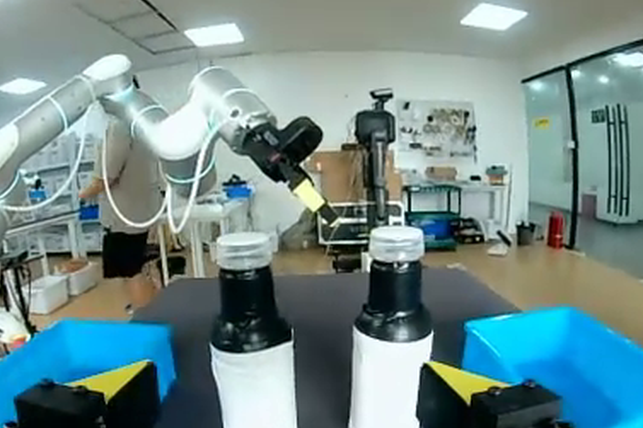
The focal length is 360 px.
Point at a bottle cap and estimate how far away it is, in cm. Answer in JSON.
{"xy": [394, 244], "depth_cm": 24.0}
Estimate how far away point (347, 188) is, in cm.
410.0
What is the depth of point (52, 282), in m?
2.431
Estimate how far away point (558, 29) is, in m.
2.821
